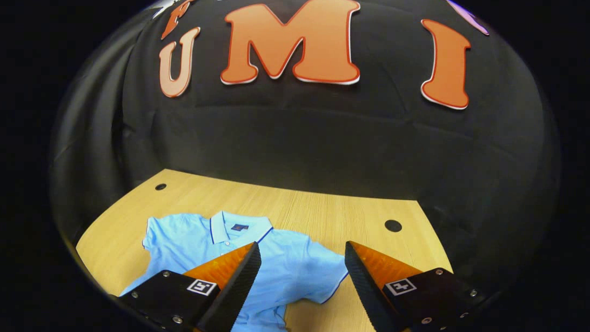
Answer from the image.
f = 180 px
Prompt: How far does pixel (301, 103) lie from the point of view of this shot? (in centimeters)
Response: 39.8

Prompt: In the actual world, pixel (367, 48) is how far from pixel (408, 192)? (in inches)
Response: 18.9

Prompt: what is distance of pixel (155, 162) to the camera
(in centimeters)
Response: 62.4

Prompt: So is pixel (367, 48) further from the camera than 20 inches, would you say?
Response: No

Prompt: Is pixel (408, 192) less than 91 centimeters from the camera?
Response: Yes

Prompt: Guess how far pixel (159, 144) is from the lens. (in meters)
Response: 0.600

